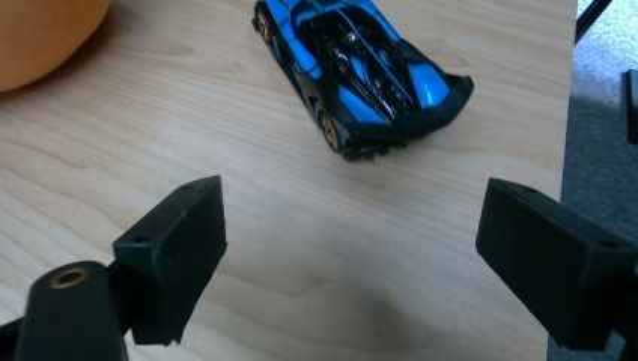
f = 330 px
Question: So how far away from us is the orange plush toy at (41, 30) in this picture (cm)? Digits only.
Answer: 15.9

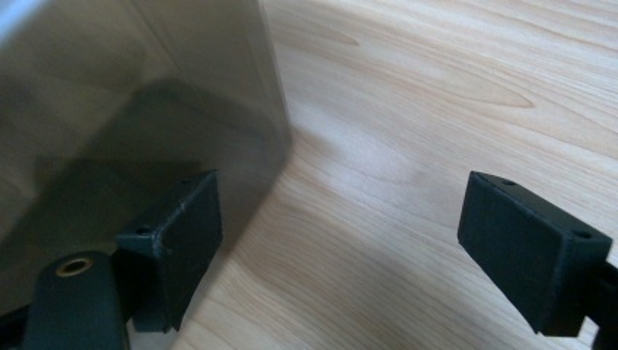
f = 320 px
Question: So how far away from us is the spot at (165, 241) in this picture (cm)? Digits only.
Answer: 6.8

